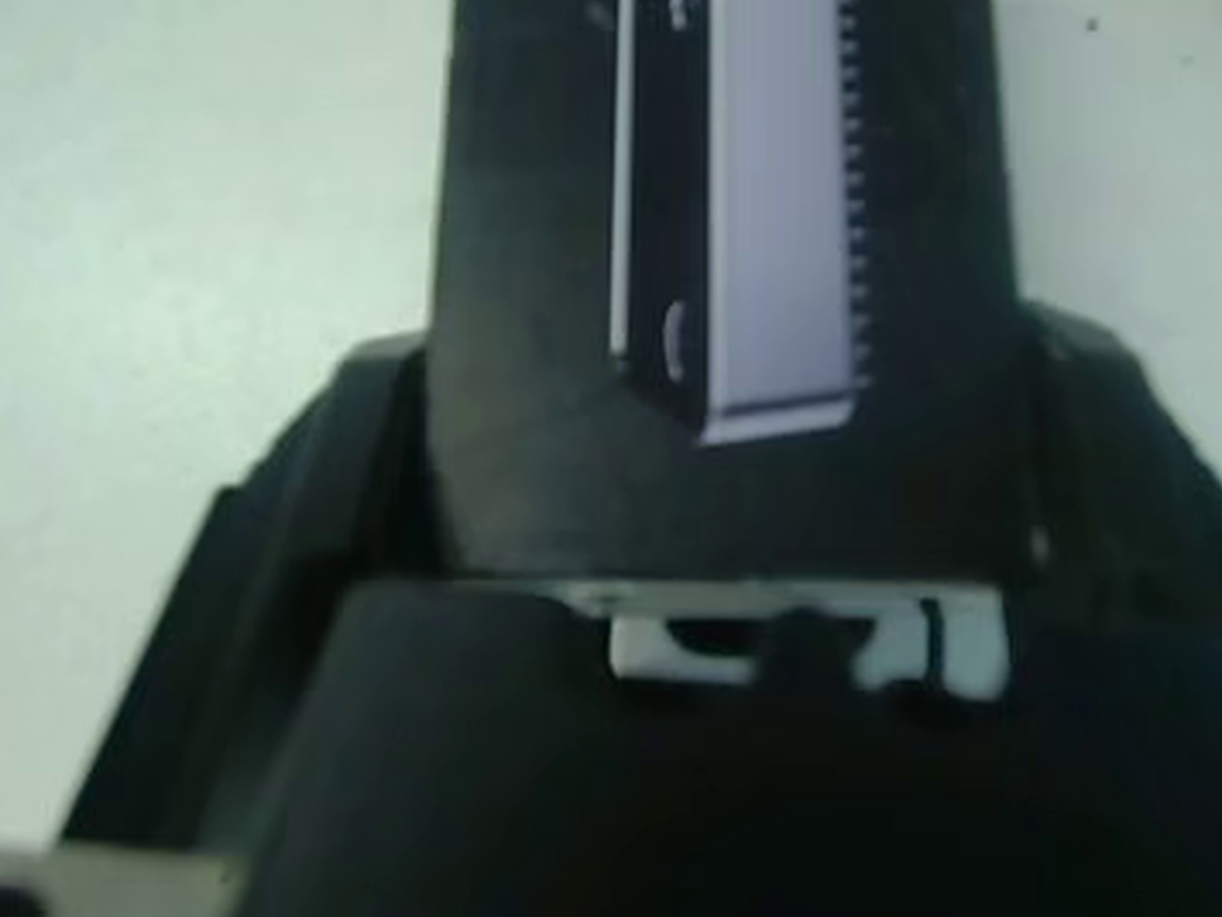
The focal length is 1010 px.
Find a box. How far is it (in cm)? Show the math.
Position in the image: (725, 297)
Opposite edges: (451, 87), (997, 87)
Size in pixels = 997 - 451 = 546 px
Real size ~ 5.4 cm
Distance from the camera = focal length * real size / size in pixels = 1010 * 5.4 / 546 = 10.0 cm
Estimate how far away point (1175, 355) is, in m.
0.169
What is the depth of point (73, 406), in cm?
15.4
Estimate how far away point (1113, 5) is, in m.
0.178
